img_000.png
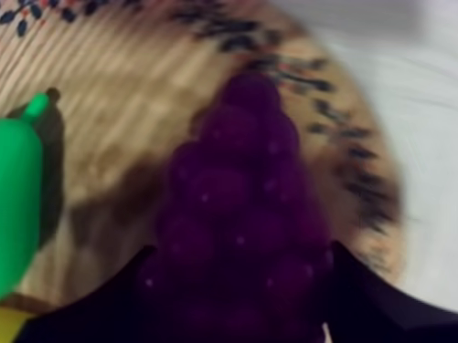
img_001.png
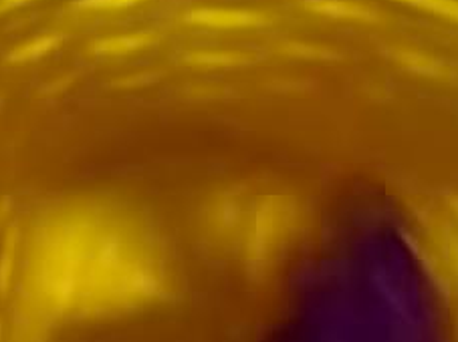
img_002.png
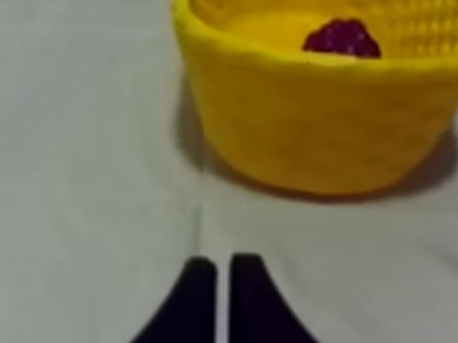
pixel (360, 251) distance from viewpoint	339mm.
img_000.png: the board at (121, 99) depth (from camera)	141mm.
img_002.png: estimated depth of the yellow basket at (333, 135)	314mm.
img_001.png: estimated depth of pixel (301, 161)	233mm.
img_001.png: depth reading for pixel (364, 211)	233mm.
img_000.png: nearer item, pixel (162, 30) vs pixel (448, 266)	Pixel (162, 30).
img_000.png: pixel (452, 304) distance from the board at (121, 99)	234mm.
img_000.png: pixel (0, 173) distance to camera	108mm.
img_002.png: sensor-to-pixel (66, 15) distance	485mm.
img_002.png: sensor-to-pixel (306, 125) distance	311mm.
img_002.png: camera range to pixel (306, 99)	296mm.
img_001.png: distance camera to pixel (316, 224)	235mm.
